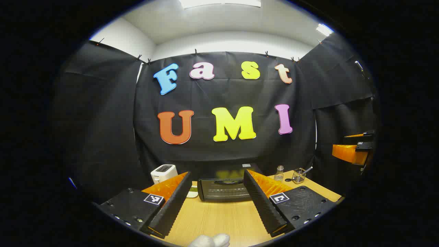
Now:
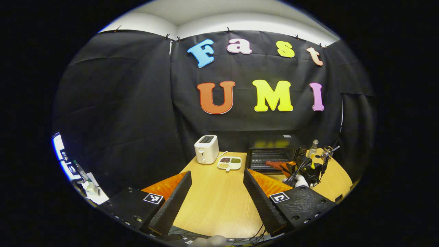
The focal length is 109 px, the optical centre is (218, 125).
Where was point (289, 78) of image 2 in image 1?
[252, 102]
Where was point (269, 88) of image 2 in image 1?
[229, 116]
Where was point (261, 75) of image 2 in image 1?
[221, 102]
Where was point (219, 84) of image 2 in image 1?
[178, 113]
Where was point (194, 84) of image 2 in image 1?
[155, 113]
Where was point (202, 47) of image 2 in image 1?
[167, 72]
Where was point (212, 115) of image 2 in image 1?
[171, 145]
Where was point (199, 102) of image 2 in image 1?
[159, 131]
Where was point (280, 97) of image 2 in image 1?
[241, 124]
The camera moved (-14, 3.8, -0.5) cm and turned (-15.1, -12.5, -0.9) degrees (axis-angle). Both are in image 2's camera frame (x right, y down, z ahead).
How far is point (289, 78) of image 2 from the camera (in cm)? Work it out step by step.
Match in image 1: (252, 102)
Lens distortion: too large to triangulate
Depth ~ 71.0 cm
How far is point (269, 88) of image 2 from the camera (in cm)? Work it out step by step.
Match in image 1: (229, 116)
Lens distortion: too large to triangulate
Depth ~ 76.3 cm
